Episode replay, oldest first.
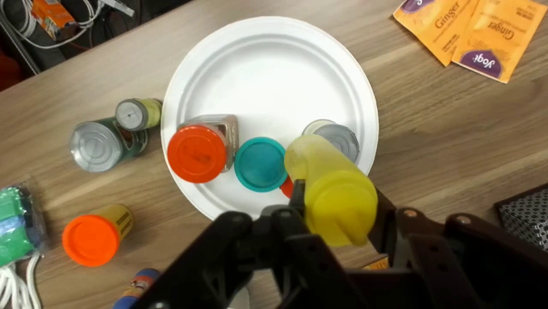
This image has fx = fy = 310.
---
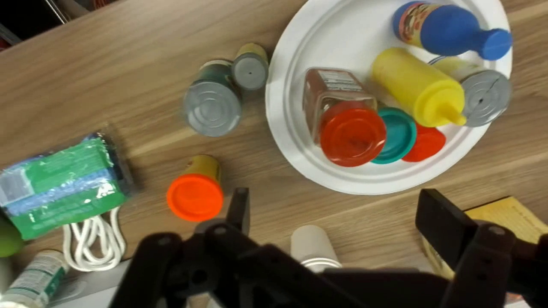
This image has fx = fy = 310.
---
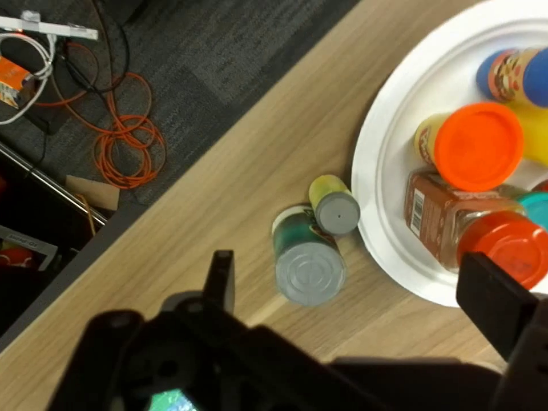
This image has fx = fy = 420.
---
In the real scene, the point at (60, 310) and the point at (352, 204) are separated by 0.253 meters, point to point.
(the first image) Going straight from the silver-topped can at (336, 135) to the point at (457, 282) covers 0.195 meters.
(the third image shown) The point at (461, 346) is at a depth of 0.362 meters.
